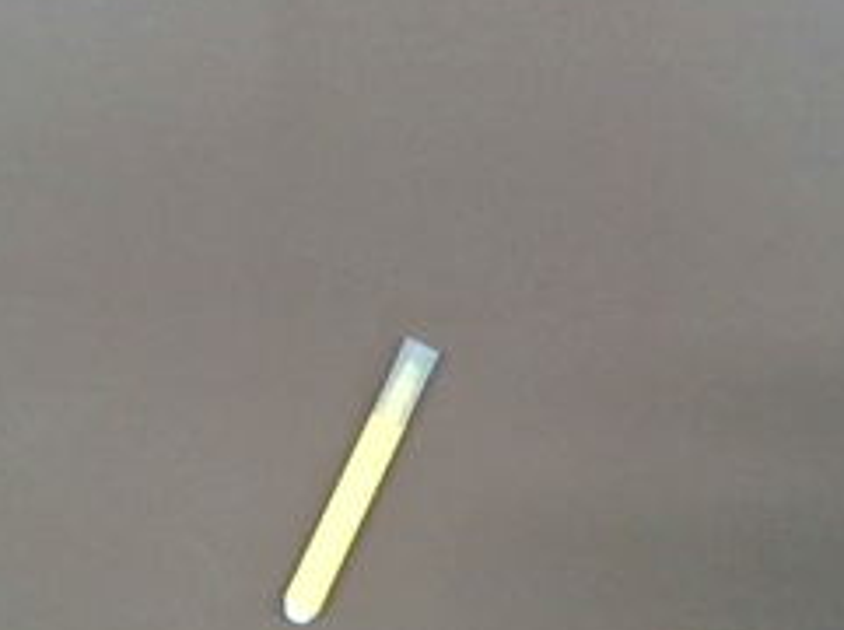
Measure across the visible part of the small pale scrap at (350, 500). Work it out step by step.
Real size ≈ 13.4 cm
Endpoints: (294, 622), (424, 343)
Apparent size = √((424 − 294)² + (622 − 343)²) = 308 px
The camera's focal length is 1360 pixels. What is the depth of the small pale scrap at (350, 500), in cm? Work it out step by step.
Depth = focal length × real size / apparent size = 1360 × 13.4 / 308 = 59.2 cm
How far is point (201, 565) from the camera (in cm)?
58.5
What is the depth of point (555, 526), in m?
0.584
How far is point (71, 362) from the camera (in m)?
0.576
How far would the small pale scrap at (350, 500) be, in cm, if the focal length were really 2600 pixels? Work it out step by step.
Depth = focal length × real size / apparent size = 2600 × 13.4 / 308 = 113.1 cm
